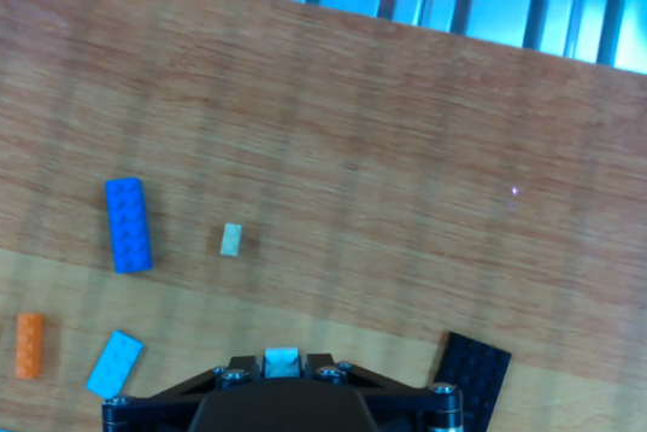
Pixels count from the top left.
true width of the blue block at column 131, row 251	0.7 in
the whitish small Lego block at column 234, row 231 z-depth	10.9 in
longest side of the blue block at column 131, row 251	1.9 in
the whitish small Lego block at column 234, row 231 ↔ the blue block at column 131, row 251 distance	2.1 in
